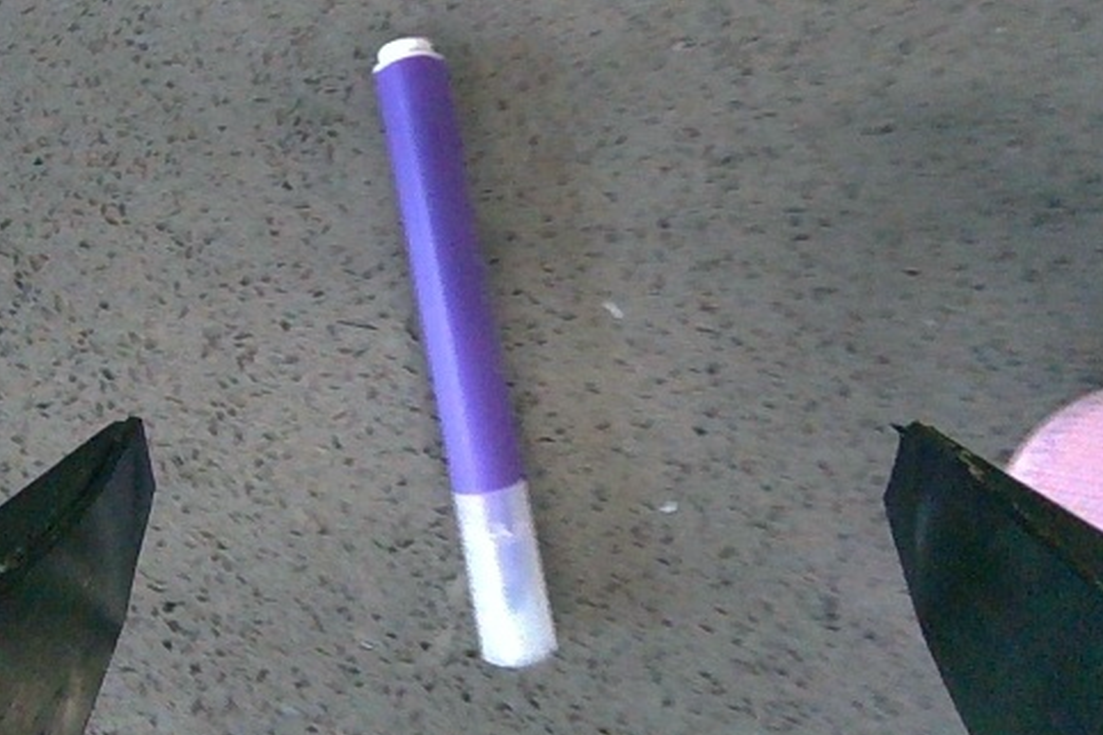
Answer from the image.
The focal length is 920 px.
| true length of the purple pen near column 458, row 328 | 13.1 centimeters |
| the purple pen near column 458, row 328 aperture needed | 1.5 centimeters |
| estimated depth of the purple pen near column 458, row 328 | 18.6 centimeters |
